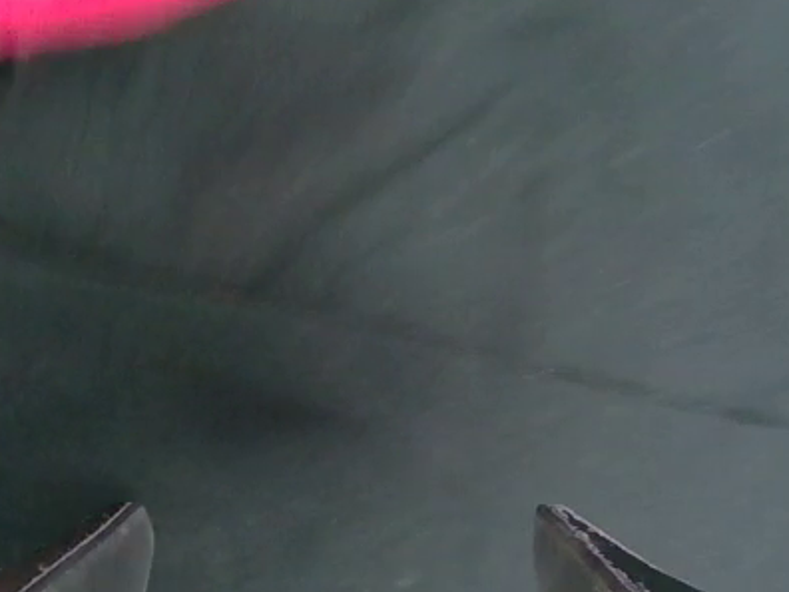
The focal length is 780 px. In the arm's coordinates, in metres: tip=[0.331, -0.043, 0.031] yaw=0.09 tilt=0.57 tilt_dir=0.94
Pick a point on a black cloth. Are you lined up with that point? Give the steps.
Black cloth: at (592, 210)
Spot straight below the gripper: (305, 470)
Offset right in the image: about 0.067 m
Offset up in the image: about 0.050 m
Image right, in the arm's axes = (cos(yaw), sin(yaw)) = (cos(0.09), sin(0.09)) = (0.996, 0.090)
Image up, in the arm's axes = (-sin(yaw), cos(yaw)) = (-0.090, 0.996)
Move = offset right * image right + offset up * image up = 0.067 * (0.996, 0.090) + 0.050 * (-0.090, 0.996) = (0.062, 0.056) m
New position = tip + move = (0.331, -0.043) + (0.062, 0.056) = (0.393, 0.013) m
Distance to move = sqrt(0.062^2 + 0.056^2) = 0.084 m
Lined up (within 0.02 m)? 0.084 >= 0.02, so no
